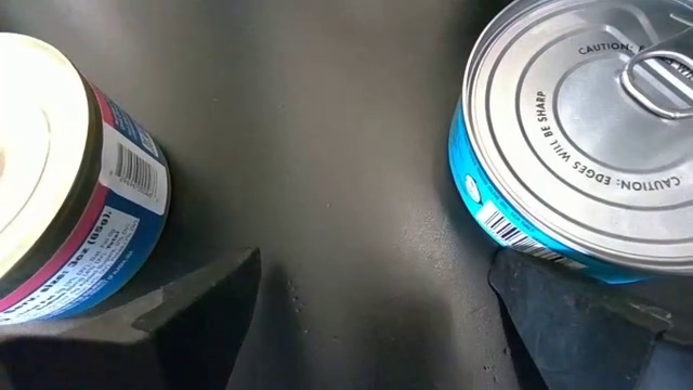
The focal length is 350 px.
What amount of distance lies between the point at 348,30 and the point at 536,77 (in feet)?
0.253

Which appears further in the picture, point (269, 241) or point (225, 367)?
point (269, 241)

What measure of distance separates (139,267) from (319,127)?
7.8 centimetres

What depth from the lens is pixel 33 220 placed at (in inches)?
3.22

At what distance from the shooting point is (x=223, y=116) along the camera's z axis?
0.131 meters

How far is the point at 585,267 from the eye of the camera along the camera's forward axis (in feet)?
0.279

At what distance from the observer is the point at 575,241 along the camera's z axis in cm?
7.9

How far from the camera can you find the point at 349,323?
0.107 meters

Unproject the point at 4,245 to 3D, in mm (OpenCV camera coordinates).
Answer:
(-80, 11, 81)

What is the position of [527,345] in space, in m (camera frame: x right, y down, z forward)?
(0.047, 0.039, 0.092)

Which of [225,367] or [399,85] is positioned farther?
[399,85]

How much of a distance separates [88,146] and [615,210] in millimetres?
129

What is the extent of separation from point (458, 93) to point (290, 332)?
100mm

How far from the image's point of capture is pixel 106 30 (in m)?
0.148

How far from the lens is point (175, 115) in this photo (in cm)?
13.3

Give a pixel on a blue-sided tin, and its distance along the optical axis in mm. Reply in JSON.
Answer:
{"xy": [586, 141], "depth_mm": 84}

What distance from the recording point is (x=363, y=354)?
10.5cm
